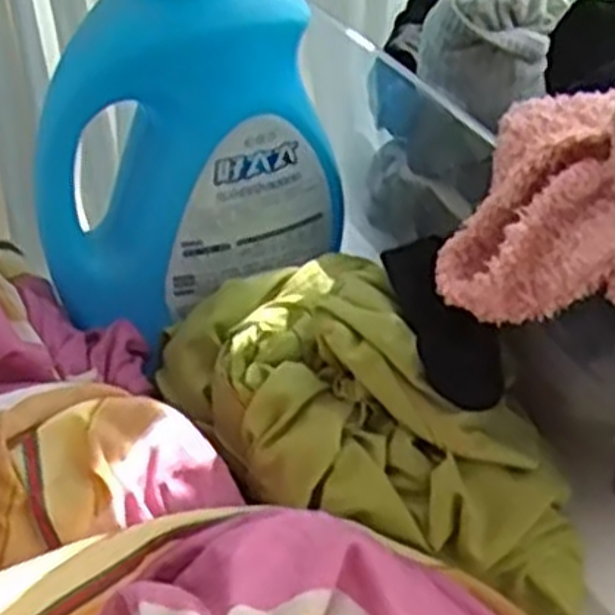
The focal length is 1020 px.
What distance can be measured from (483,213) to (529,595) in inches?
7.25

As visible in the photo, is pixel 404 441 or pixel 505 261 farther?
pixel 404 441

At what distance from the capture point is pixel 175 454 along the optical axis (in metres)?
0.466

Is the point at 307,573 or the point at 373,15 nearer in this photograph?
the point at 307,573

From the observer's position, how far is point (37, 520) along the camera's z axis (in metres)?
0.433

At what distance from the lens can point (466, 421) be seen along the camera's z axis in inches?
18.56

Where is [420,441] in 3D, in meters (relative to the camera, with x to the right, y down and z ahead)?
(0.051, 0.061, 0.474)

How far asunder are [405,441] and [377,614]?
0.128 metres

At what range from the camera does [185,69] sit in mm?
525

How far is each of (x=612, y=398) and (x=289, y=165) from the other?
0.686ft

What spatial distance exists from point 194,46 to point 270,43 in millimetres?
44

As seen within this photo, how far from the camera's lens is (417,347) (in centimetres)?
45.7

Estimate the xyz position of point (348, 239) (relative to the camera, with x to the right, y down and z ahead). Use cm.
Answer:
(2.5, -4.2, 63.6)

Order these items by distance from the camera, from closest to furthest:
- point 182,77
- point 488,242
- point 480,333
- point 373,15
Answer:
1. point 488,242
2. point 480,333
3. point 182,77
4. point 373,15

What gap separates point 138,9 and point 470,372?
24.4cm

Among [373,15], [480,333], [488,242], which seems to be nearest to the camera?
[488,242]

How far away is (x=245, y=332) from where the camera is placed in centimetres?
50.3

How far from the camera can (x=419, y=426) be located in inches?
18.49

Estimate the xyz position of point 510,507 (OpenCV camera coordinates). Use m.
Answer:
(0.089, 0.088, 0.464)

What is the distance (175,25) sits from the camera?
0.512m

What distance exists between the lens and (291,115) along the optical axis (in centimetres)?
57.2

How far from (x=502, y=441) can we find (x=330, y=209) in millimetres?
190

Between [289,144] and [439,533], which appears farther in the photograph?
[289,144]
